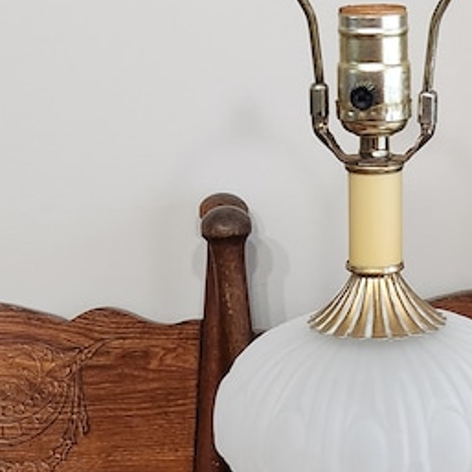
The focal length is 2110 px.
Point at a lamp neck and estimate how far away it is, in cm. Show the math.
Pixel: (377, 265)
Edge pixels: (373, 164), (377, 337)
Size in the image = sqrt((377 - 373)^2 + (337 - 164)^2) = 173 px
True size: about 8.5 cm
Depth = focal length * true size / size in the image = 2110 * 8.5 / 173 = 103.7 cm
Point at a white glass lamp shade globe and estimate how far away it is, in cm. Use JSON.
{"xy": [377, 415], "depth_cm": 100.4}
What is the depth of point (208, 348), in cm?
145.0
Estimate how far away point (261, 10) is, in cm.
141.1
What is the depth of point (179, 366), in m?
1.457
